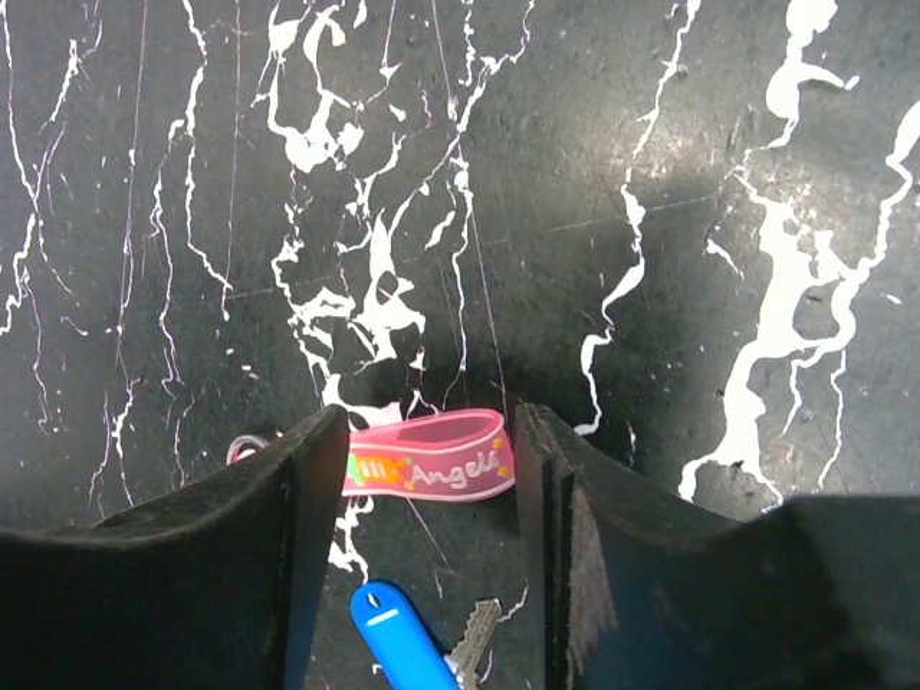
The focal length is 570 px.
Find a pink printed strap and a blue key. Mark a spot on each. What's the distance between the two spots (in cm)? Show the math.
Pink printed strap: at (452, 456), depth ≈ 14.1 cm
Blue key: at (384, 617), depth ≈ 18.0 cm
Difference in the image plane ≈ 6.3 cm
Depth difference = 18.0 - 14.1 = 3.9 cm
Distance = sqrt(difference in the image plane^2 + depth difference^2) = sqrt(6.3^2 + 3.9^2) = 7.4 cm
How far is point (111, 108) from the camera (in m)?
0.18
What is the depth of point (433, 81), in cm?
14.3
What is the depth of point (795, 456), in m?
0.13
